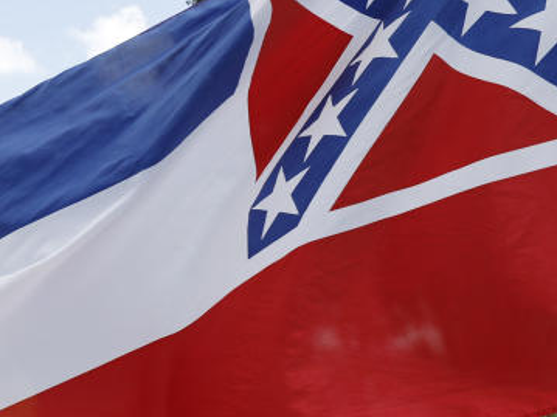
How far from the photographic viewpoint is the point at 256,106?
10.5 ft

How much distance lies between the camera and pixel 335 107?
3147mm

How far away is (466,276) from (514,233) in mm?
175

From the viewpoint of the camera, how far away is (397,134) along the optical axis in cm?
308

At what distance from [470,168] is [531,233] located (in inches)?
9.5

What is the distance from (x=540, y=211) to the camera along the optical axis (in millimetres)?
2958

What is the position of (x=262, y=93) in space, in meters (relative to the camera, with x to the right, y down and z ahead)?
(-0.05, -0.36, 3.22)

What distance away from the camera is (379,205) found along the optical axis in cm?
302

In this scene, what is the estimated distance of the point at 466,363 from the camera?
9.49 ft

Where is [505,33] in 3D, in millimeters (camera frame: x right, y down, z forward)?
(647, -513, 3100)

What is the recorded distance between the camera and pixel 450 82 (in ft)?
10.2

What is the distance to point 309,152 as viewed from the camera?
3.12 meters

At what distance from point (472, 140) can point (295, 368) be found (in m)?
0.83

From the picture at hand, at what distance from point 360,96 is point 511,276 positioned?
2.21 feet

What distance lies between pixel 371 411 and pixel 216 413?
0.42 metres

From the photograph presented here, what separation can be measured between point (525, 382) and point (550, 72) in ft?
2.86

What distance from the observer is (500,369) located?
287 centimetres

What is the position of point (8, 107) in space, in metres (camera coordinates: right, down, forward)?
(-0.95, -0.36, 3.51)
